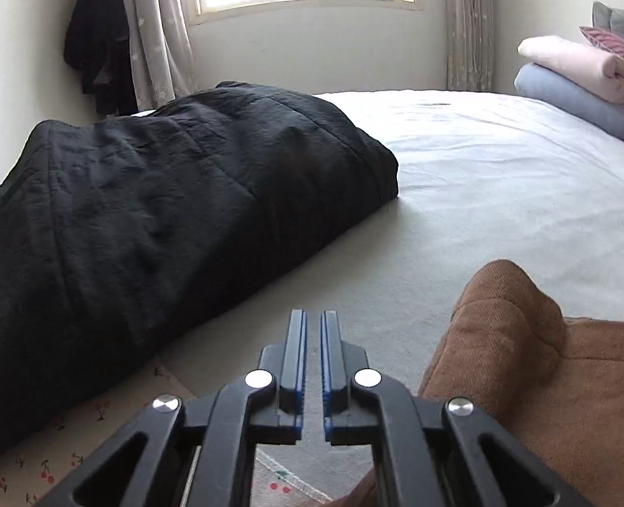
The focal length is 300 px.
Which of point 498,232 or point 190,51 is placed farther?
point 190,51

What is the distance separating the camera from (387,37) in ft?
4.642

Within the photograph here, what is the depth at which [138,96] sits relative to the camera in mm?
1098

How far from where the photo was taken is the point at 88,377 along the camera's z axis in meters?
0.116

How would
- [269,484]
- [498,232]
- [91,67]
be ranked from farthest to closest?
[91,67] > [498,232] > [269,484]

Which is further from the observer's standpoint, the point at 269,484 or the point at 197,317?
the point at 197,317

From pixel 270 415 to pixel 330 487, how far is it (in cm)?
7.3

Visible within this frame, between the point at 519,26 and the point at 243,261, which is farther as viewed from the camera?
the point at 519,26

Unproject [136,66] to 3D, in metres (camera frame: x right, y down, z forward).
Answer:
(-0.807, -0.847, 1.010)

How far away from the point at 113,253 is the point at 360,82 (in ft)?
5.868

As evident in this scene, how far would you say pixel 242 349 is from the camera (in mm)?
166

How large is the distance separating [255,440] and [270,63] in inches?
68.79

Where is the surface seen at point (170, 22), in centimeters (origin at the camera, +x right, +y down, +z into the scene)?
(-68.8, -110.5, 101.3)

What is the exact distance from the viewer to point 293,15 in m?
1.270

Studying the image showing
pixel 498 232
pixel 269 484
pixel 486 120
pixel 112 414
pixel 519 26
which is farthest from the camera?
pixel 519 26

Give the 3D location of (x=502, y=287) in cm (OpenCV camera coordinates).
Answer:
(8.5, 1.5, 11.5)

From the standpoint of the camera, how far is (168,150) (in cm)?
21.4

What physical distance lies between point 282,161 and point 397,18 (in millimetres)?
1833

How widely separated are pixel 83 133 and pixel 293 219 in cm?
23.3

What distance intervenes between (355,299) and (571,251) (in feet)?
0.692

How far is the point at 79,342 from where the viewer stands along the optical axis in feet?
0.373

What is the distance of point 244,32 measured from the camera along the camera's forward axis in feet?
4.182

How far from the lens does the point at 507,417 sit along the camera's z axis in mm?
97
